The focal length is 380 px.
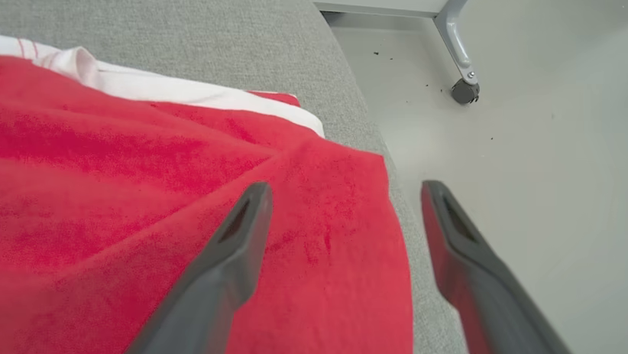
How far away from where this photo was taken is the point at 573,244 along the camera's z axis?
2.831ft

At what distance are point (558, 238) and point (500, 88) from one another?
1.510 feet

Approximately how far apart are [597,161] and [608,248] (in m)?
0.360

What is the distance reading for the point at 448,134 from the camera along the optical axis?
89.7 cm

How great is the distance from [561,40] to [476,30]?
536 millimetres

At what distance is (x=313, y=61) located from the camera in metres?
0.276

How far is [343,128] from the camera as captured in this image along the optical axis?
0.251 metres

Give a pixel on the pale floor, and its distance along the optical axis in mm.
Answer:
(606, 194), 1007 mm

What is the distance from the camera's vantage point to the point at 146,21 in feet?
0.762

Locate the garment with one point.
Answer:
(72, 209)

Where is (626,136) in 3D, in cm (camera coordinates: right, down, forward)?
(111.6, -14.4, 127.1)

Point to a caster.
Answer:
[464, 91]

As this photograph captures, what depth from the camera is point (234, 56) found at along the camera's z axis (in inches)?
9.73

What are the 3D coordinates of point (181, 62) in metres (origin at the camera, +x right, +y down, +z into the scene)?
(-0.080, -0.070, 0.228)

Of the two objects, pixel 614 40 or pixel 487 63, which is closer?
pixel 487 63

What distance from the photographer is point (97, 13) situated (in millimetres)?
221

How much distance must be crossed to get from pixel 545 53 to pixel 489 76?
392 mm

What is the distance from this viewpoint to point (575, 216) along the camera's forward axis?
921 millimetres

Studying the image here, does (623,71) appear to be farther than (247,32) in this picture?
Yes

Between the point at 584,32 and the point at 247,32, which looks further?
the point at 584,32
